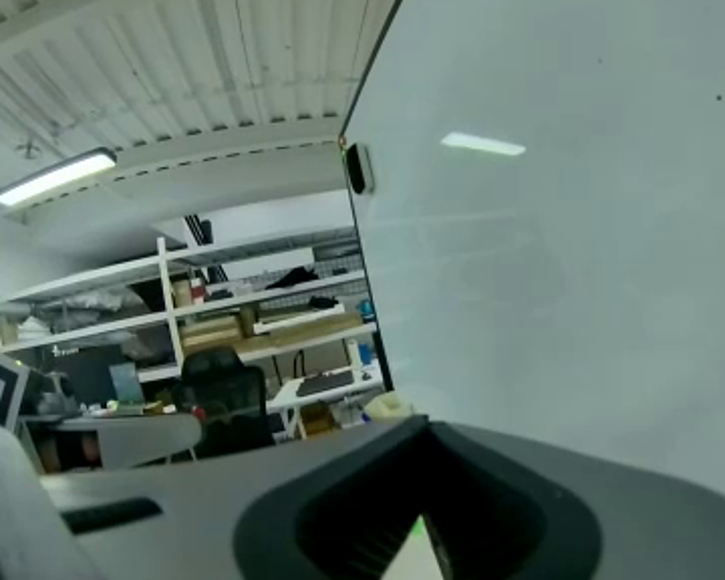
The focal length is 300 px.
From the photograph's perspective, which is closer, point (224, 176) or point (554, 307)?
point (554, 307)

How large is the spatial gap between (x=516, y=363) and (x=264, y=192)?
10.278 ft

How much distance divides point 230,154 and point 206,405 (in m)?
2.359

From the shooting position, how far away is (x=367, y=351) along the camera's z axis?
216.9cm

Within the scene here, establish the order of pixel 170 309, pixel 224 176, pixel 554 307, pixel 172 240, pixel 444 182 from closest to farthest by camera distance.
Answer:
pixel 554 307, pixel 444 182, pixel 170 309, pixel 224 176, pixel 172 240

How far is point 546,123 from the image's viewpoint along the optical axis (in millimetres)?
201

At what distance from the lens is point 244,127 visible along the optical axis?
2528mm

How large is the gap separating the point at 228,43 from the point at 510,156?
217.6 cm

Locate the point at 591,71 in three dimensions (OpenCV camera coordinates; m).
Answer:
(0.160, -0.160, 0.148)

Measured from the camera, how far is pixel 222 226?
16.170ft

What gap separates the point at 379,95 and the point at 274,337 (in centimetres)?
202.6

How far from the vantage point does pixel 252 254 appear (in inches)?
109.89

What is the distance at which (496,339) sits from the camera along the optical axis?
13.11 inches

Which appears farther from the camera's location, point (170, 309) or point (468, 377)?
point (170, 309)

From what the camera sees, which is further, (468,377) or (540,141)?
(468,377)

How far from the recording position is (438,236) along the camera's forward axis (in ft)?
1.374

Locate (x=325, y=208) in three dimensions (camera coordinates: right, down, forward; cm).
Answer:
(-60.5, -126.4, 472.3)

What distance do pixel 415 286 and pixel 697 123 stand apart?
0.454m

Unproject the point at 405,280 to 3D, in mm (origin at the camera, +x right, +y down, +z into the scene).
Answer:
(80, -17, 567)

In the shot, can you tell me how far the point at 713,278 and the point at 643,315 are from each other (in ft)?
0.189

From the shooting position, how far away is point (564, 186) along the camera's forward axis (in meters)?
0.201

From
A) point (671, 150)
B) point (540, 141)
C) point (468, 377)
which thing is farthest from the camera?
point (468, 377)

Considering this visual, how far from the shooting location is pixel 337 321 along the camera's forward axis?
90.42 inches
